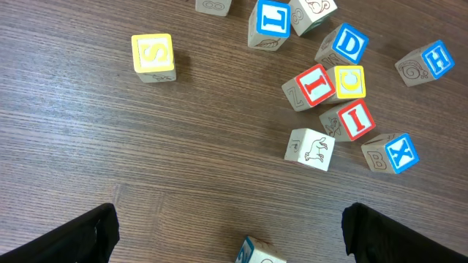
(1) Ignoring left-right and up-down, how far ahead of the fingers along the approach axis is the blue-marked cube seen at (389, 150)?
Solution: 113 mm
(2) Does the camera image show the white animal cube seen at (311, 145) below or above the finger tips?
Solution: above
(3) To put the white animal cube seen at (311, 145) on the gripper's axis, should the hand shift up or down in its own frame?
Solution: down
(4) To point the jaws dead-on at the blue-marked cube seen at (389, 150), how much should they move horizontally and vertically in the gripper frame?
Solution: 141 mm right, 37 mm down
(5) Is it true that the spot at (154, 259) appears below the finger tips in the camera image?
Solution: yes
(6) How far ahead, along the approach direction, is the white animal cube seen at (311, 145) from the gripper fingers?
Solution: 104 mm
